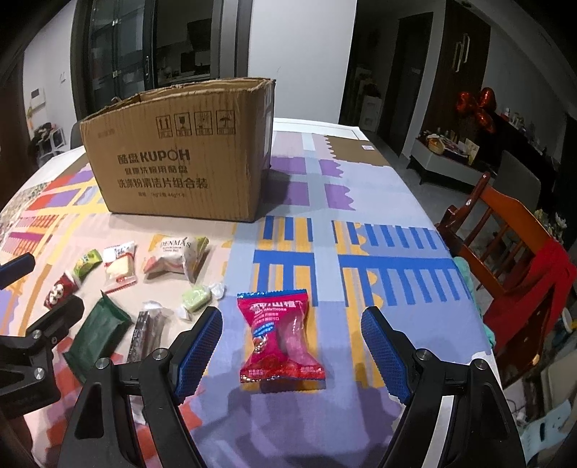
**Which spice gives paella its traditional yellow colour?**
Saffron

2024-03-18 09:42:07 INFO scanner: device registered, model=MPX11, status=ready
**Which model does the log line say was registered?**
MPX11

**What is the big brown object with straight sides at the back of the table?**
It is a cardboard box.

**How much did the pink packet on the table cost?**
Can't tell from the photo

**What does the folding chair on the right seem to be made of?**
Wood

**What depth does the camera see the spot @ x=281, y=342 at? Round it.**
14 cm.

